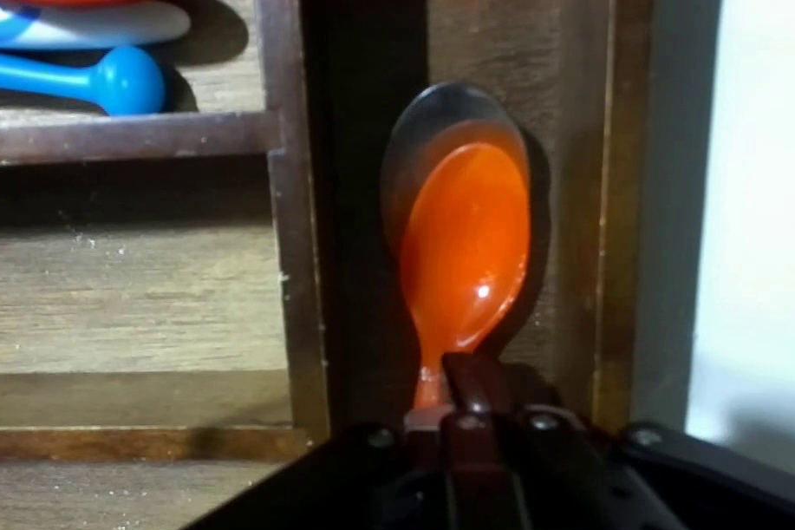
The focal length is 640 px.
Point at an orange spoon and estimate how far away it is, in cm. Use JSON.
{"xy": [455, 179], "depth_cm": 16.0}
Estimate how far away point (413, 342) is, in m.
0.190
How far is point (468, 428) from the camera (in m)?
0.124
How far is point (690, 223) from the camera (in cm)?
18.1
